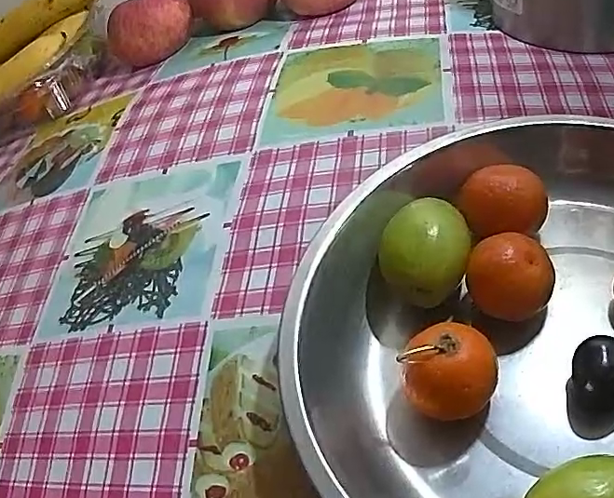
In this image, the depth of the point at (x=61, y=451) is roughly 0.26 m.
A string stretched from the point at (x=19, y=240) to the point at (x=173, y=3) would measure 0.24 m.
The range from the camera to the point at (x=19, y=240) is 0.39 m.
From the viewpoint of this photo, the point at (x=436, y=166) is 0.27 m away.
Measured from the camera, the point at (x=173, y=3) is 0.48 m away.
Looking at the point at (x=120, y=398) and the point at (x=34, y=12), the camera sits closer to the point at (x=120, y=398).
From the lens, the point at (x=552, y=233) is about 0.25 m away.
